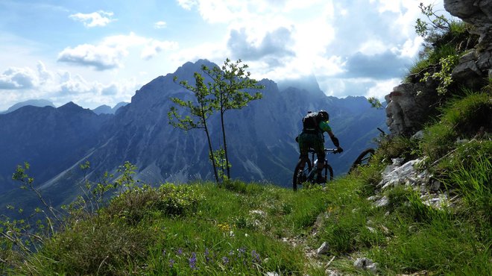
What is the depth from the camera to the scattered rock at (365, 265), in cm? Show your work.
Edge pixels: (354, 261), (377, 268)
Real size across the view ≈ 32.8 cm
Size in pixels = √((377 - 354)² + (268 - 261)²) = 24 px
Focal length ≈ 310 px
Depth = focal length × real size / size in pixels = 310 × 32.8 / 24 = 423.7 cm
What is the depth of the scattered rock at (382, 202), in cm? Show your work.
Edge pixels: (375, 206), (388, 198)
Real size across the view ≈ 29.2 cm
Size in pixels = √((388 - 375)² + (206 - 198)²) = 15 px
Depth = focal length × real size / size in pixels = 310 × 29.2 / 15 = 603.5 cm
